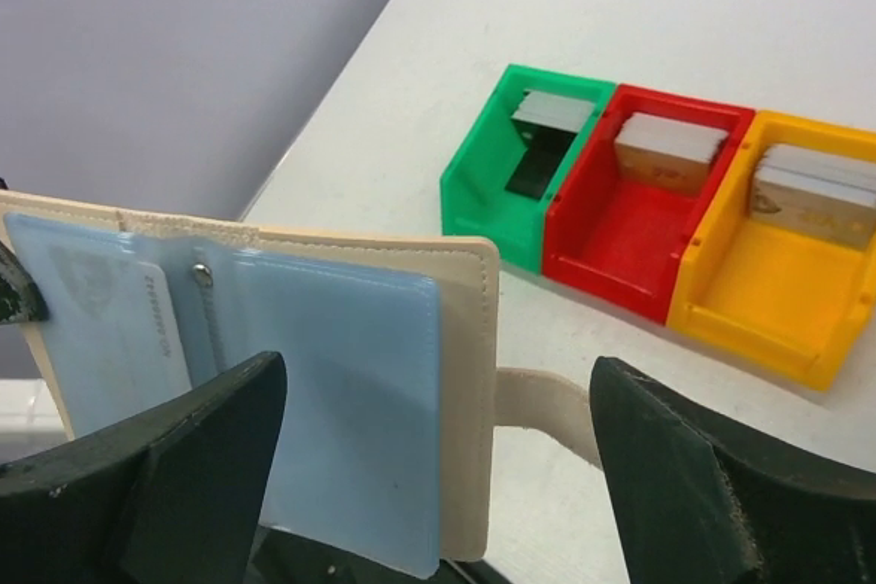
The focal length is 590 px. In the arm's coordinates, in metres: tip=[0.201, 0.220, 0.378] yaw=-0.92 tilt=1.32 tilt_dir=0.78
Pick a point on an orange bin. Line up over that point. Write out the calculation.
Orange bin: at (809, 331)
Where the gripper would land: (436, 366)
Error right in the image ≈ 0.129 m
Error up in the image ≈ 0.114 m
Image right, in the arm's axes = (cos(yaw), sin(yaw)) = (cos(-0.92), sin(-0.92)) = (0.606, -0.796)
Image up, in the arm's axes = (-sin(yaw), cos(yaw)) = (0.796, 0.606)
Move = error right × image right + error up × image up = 0.129 × (0.606, -0.796) + 0.114 × (0.796, 0.606) = (0.169, -0.034) m
Goal = tip + move = (0.201, 0.220) + (0.169, -0.034) = (0.370, 0.186) m
Distance to move = √(0.169² + (-0.034)²) = 0.172 m
Lined up before the move (within 0.02 m)? 0.172 ≥ 0.02, so no
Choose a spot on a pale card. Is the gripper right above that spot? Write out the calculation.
Pale card: at (103, 312)
Where the gripper would land: (436, 366)
Error right in the image ≈ -0.087 m
Error up in the image ≈ 0.017 m
Image right, in the arm's axes = (cos(yaw), sin(yaw)) = (cos(-0.92), sin(-0.92)) = (0.606, -0.796)
Image up, in the arm's axes = (-sin(yaw), cos(yaw)) = (0.796, 0.606)
Move = error right × image right + error up × image up = -0.087 × (0.606, -0.796) + 0.017 × (0.796, 0.606) = (-0.039, 0.080) m
Goal = tip + move = (0.201, 0.220) + (-0.039, 0.080) = (0.162, 0.300) m
Distance to move = √((-0.039)² + 0.080²) = 0.089 m
Lined up (within 0.02 m)? 0.089 ≥ 0.02, so no
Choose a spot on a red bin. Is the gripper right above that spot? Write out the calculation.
Red bin: at (630, 256)
Where the gripper would land: (436, 366)
Error right in the image ≈ 0.004 m
Error up in the image ≈ 0.207 m
Image right, in the arm's axes = (cos(yaw), sin(yaw)) = (cos(-0.92), sin(-0.92)) = (0.606, -0.796)
Image up, in the arm's axes = (-sin(yaw), cos(yaw)) = (0.796, 0.606)
Move = error right × image right + error up × image up = 0.004 × (0.606, -0.796) + 0.207 × (0.796, 0.606) = (0.167, 0.122) m
Goal = tip + move = (0.201, 0.220) + (0.167, 0.122) = (0.368, 0.342) m
Distance to move = √(0.167² + 0.122²) = 0.207 m
Lined up (within 0.02 m)? 0.207 ≥ 0.02, so no
